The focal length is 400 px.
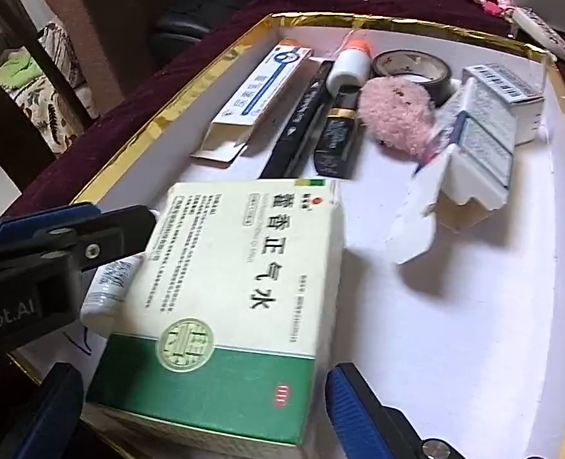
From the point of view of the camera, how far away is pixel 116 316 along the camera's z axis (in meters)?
0.13

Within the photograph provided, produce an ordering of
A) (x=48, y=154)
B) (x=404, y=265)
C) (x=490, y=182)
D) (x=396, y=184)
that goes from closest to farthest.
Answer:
1. (x=490, y=182)
2. (x=404, y=265)
3. (x=396, y=184)
4. (x=48, y=154)

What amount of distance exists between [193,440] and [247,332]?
0.04 m

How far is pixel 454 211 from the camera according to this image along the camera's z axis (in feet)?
0.56

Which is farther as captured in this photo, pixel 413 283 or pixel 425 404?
pixel 413 283

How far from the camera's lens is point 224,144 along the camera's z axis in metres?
0.24

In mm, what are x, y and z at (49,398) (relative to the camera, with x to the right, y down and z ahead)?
(-57, 42, 80)

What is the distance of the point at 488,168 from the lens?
0.512 ft

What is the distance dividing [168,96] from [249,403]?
26.5cm

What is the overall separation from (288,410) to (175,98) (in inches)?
7.69

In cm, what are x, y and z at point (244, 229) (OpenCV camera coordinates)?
(-1.4, 0.0, 14.2)

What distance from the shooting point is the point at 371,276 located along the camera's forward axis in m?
0.17

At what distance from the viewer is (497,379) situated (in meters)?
0.13

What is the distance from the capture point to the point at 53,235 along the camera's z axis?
0.11 meters

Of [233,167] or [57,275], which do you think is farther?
[233,167]

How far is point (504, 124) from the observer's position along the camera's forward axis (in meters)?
0.18

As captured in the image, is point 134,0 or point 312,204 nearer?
point 312,204

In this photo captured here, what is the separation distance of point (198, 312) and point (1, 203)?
1.94 m

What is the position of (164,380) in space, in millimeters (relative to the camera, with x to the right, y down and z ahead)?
(-34, 46, 109)

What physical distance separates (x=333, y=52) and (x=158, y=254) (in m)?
0.24

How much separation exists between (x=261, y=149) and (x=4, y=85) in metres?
2.19

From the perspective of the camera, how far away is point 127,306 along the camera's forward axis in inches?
5.07

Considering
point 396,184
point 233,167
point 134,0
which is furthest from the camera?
point 134,0
